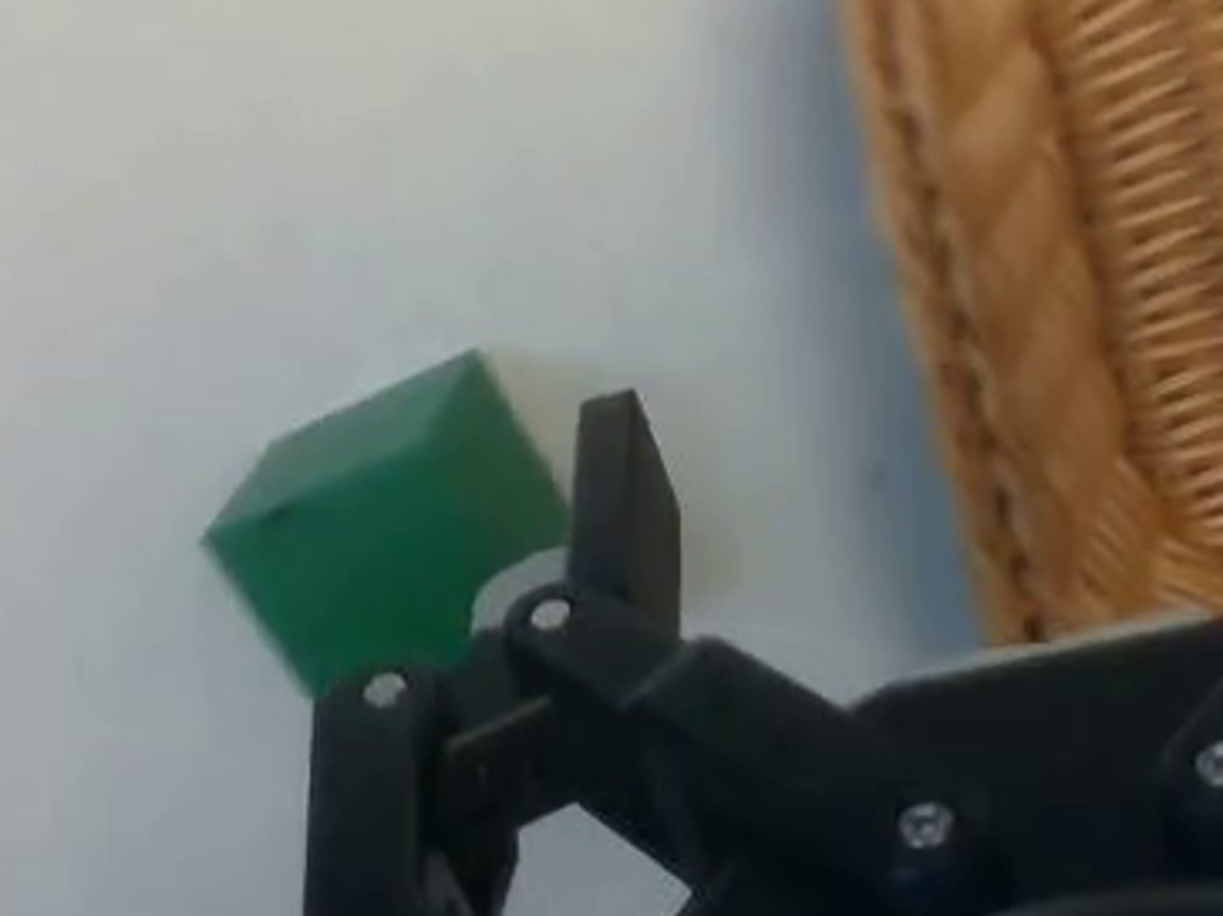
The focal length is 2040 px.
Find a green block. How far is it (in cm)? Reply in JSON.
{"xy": [358, 540], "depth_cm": 38.0}
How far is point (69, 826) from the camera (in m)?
0.480
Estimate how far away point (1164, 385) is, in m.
0.389
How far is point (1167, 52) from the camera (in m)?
0.361
